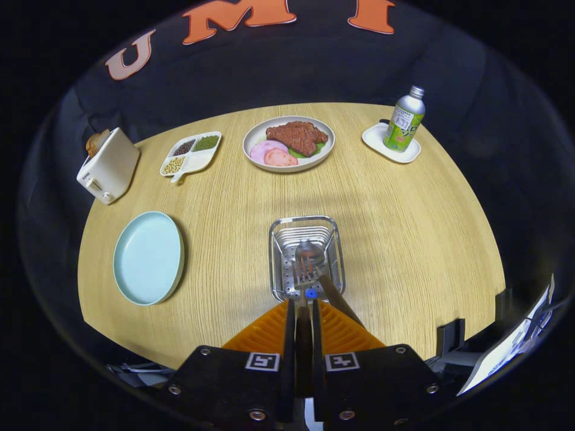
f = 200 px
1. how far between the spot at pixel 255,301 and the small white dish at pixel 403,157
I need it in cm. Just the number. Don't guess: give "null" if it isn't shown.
46
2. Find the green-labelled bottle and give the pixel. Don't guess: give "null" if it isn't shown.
405,118
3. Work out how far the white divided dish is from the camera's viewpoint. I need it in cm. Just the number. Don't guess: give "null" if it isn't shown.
46
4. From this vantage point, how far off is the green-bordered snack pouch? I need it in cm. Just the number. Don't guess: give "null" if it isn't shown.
null
